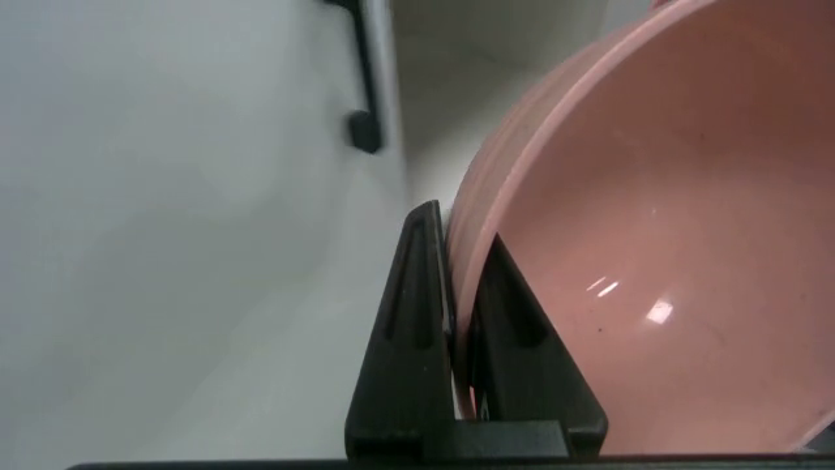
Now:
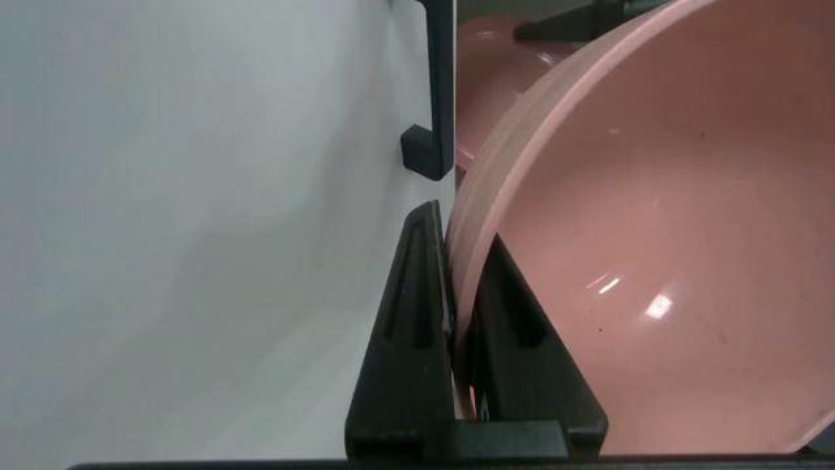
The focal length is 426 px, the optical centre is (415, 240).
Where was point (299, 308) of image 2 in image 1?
[256, 261]
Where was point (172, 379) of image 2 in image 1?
[143, 302]
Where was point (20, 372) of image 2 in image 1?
[24, 265]
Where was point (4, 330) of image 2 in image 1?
[15, 228]
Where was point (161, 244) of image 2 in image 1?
[135, 181]
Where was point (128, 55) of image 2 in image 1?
[113, 33]
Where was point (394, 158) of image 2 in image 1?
[339, 138]
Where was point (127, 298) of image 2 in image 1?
[107, 220]
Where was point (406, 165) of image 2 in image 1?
[355, 144]
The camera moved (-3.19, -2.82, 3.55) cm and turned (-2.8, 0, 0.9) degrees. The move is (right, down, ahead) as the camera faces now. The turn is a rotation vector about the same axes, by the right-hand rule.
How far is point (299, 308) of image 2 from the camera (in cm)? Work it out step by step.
Match in image 1: (256, 261)
Lens distortion: small
Corrected for the turn = (256, 261) rotated by (2.8, 0, -0.9) degrees = (256, 243)
Parallax in y = 243 - 308 = -65 px
Pixels from centre = 243 - 240 = 3 px
Depth = (focal length · move down - pixels from centre · move ahead) / parallax = (426 · (-2.82) - 3 · 3.55) / (-65) = (-1201.32 - 10.65) / (-65) = -1211.97 / (-65) = 18.6 cm
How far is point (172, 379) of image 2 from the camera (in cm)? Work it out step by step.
Match in image 1: (143, 302)
Lens distortion: small
Corrected for the turn = (143, 302) rotated by (2.8, 0, -0.9) degrees = (146, 285)
Parallax in y = 285 - 379 = -94 px
Pixels from centre = 285 - 240 = 45 px
Depth = (focal length · move down - pixels from centre · move ahead) / parallax = (426 · (-2.82) - 45 · 3.55) / (-94) = (-1201.32 - 159.75) / (-94) = -1361.07 / (-94) = 14.5 cm
